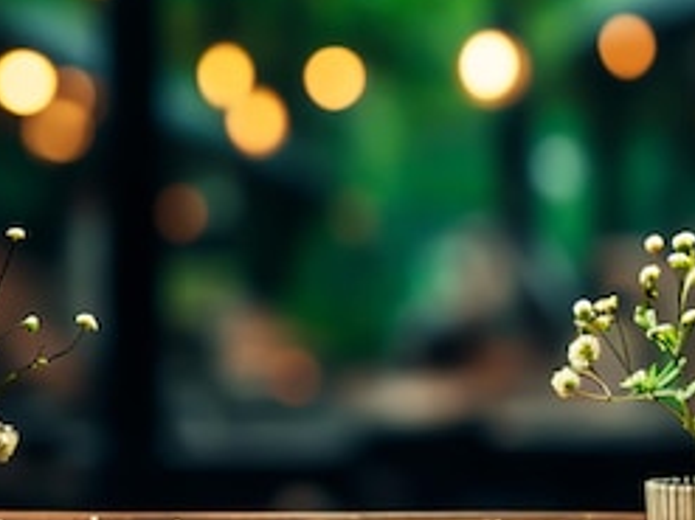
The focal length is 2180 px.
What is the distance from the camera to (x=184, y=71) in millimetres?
4651

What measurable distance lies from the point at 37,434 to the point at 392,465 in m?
0.76

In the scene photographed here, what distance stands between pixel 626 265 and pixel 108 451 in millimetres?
1174

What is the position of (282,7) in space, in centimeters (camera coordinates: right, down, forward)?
(-14, -54, 465)

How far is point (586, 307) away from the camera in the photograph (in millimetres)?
2387

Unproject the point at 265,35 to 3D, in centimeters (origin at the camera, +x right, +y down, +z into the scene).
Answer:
(-17, -48, 465)

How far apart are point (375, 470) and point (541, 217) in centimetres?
65

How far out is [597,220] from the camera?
4.68 metres

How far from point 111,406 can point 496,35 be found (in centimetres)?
114

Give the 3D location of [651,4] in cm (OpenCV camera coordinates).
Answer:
(65, -54, 466)

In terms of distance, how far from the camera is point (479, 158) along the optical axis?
4659 millimetres

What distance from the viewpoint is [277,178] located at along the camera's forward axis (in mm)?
4677

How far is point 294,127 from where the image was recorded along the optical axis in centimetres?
466

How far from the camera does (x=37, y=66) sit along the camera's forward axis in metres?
4.66

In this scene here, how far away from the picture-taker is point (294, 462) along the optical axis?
184 inches

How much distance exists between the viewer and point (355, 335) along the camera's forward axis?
467cm

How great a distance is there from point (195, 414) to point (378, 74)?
0.82m

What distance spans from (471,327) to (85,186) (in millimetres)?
877
